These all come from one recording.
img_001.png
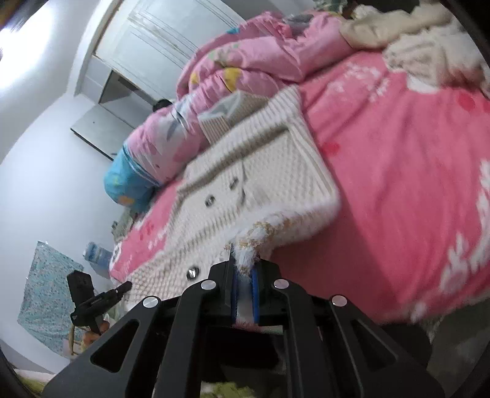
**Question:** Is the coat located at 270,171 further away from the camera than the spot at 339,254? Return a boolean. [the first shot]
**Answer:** True

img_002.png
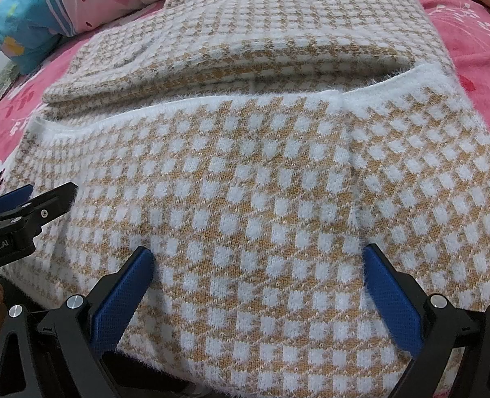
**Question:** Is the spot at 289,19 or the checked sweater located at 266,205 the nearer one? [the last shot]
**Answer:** That would be the checked sweater located at 266,205.

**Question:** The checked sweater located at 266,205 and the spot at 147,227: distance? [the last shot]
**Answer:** Around 5.7 cm.

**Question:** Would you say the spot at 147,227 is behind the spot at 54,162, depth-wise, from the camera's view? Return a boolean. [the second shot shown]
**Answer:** False

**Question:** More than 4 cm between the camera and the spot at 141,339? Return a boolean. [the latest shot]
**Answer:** True

